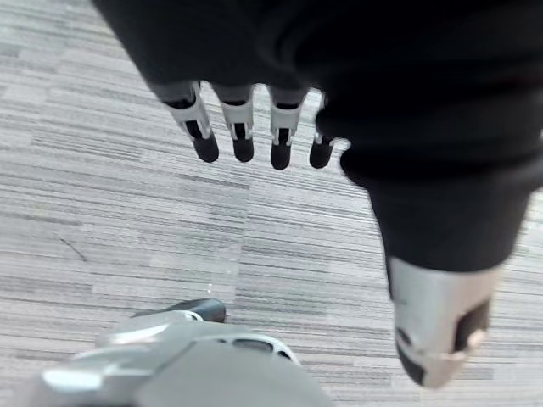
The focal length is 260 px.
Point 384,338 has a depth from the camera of 59.8 cm.
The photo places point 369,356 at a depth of 58.3 cm.
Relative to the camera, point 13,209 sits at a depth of 50.2 cm.
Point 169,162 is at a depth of 57.8 cm.
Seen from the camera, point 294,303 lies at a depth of 56.1 cm.
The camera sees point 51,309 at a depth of 49.1 cm.
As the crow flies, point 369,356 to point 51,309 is 66.7 cm.
